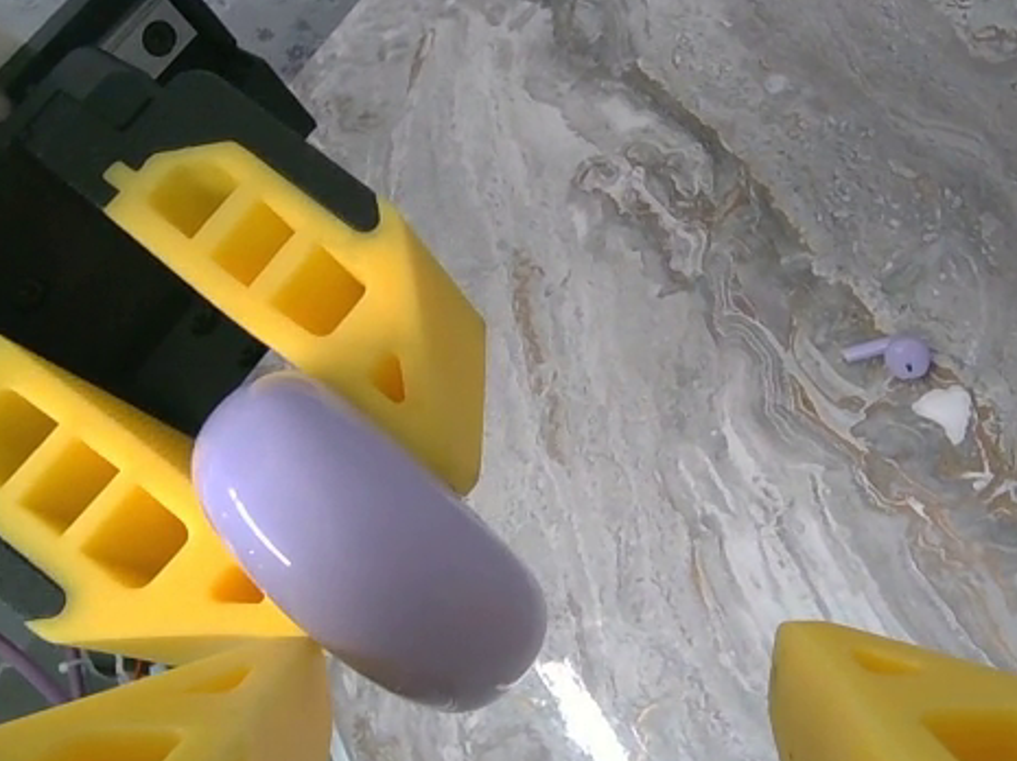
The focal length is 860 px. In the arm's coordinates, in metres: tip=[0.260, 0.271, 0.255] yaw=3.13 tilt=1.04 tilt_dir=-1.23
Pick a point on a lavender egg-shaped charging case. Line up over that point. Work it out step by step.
Lavender egg-shaped charging case: pixel (348, 534)
Where the gripper would land: (931, 754)
Error right in the picture ≈ -0.012 m
Error up in the picture ≈ 0.012 m
Picture right, in the arm's axes = (cos(yaw), sin(yaw)) = (cos(3.13), sin(3.13)) = (-1.000, 0.012)
Picture up, in the arm's axes = (-sin(yaw), cos(yaw)) = (-0.012, -1.000)
Move = error right * picture right + error up * picture up = -0.012 * (-1.000, 0.012) + 0.012 * (-0.012, -1.000) = (0.012, -0.012) m
New position = tip + move = (0.260, 0.271) + (0.012, -0.012) = (0.272, 0.259) m
Length of the move = sqrt(0.012^2 + (-0.012)^2) = 0.017 m
Already lined up (within 0.02 m)? 0.017 < 0.02, so yes
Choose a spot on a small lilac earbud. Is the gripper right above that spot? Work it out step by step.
Small lilac earbud: pixel (908, 355)
Where the gripper would land: (931, 754)
Error right in the picture ≈ 0.024 m, after correcting for the viewing angle (in raw pixels, the point is left of the landing spot)
Error up in the picture ≈ 0.131 m
Picture right, in the arm's axes = (cos(yaw), sin(yaw)) = (cos(3.13), sin(3.13)) = (-1.000, 0.012)
Picture up, in the arm's axes = (-sin(yaw), cos(yaw)) = (-0.012, -1.000)
Move = error right * picture right + error up * picture up = 0.024 * (-1.000, 0.012) + 0.131 * (-0.012, -1.000) = (-0.026, -0.131) m
New position = tip + move = (0.260, 0.271) + (-0.026, -0.131) = (0.234, 0.140) m
Length of the move = sqrt((-0.026)^2 + (-0.131)^2) = 0.134 m
Lined up (within 0.02 m)? 0.134 >= 0.02, so no
